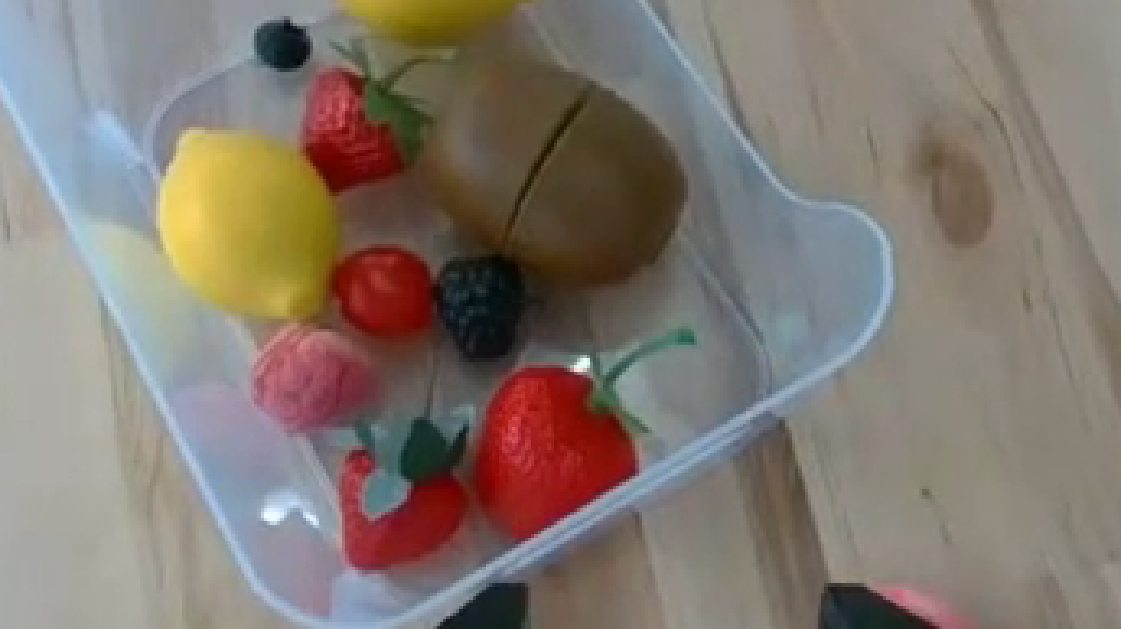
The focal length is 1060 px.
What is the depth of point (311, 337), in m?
0.261
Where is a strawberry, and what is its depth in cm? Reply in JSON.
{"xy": [363, 122], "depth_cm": 26.7}
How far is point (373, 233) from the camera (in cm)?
28.5
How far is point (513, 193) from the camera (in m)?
0.247
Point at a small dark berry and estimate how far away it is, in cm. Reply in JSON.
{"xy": [281, 37], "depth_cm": 29.3}
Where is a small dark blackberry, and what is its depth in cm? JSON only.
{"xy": [477, 288], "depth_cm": 26.3}
